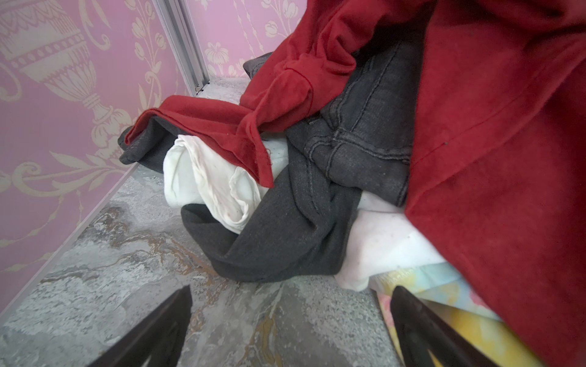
- Which one is deeper in the image, the white cloth at (206, 181) or the spot at (92, 81)?
- the spot at (92, 81)
- How much distance lies between the spot at (497, 165) and the dark grey cloth at (285, 235), point to point?
- about 0.12 meters
- Quick one: depth of the spot at (497, 165)?
- about 0.11 meters
- What distance is the pastel floral cloth at (428, 283) from the camera at?
- about 0.12 meters
- Tell me the distance from the viewpoint to the dark grey cloth at (285, 235).
- about 0.13 meters
- Which one is deeper in the image, the spot at (378, 332) or the spot at (161, 111)?
- the spot at (161, 111)
